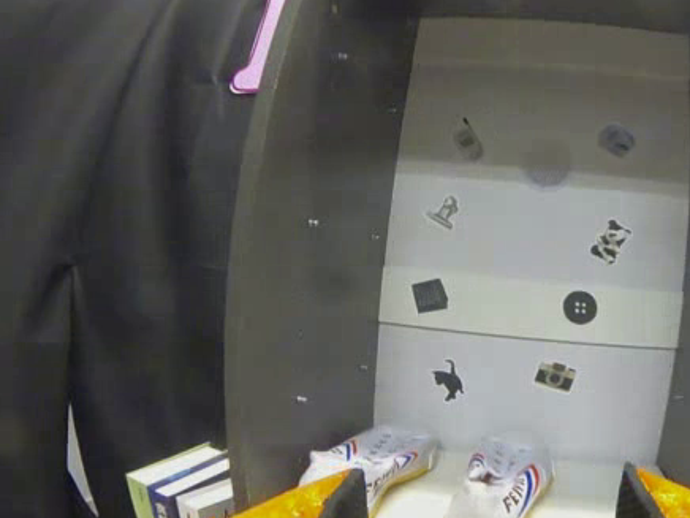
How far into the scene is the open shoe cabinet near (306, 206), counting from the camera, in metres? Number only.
0.399

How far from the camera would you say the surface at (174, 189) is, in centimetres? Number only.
89.9

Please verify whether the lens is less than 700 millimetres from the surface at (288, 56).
Yes.

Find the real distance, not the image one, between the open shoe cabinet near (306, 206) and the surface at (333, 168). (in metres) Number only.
0.061

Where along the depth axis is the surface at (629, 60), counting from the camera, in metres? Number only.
0.510

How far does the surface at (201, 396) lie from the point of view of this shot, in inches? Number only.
32.5

